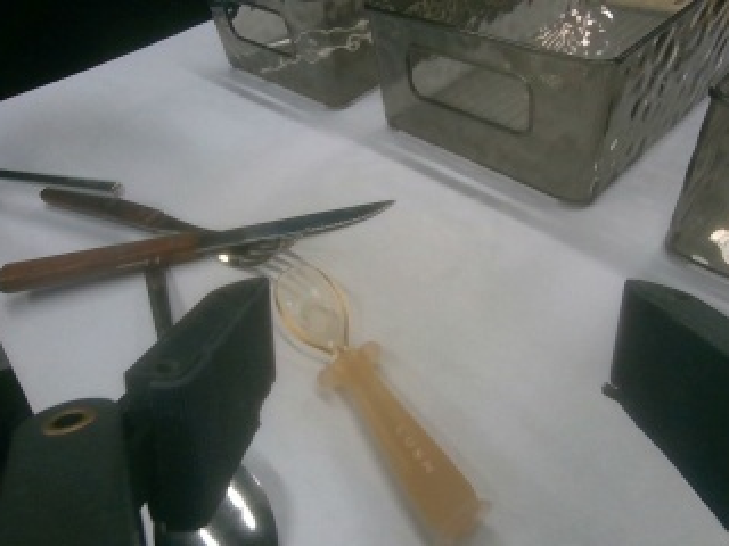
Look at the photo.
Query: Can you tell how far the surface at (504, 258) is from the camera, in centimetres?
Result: around 23 cm
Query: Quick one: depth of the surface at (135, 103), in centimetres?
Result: around 42 cm
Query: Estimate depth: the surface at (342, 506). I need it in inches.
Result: around 7 in
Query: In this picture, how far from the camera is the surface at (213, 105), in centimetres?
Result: around 40 cm
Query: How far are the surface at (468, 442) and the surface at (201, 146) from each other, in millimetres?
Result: around 277 mm
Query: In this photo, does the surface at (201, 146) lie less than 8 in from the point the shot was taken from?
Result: nope
